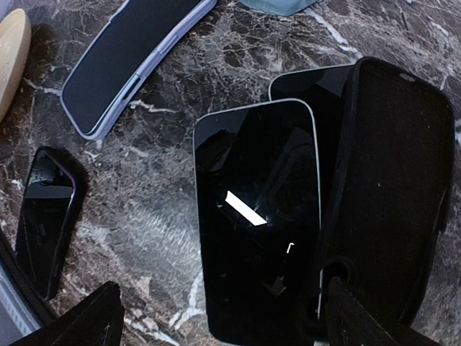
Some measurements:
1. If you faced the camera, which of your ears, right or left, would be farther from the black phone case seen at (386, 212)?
Right
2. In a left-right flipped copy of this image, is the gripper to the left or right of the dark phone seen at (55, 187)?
Left
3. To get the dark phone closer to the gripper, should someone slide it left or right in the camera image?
Right
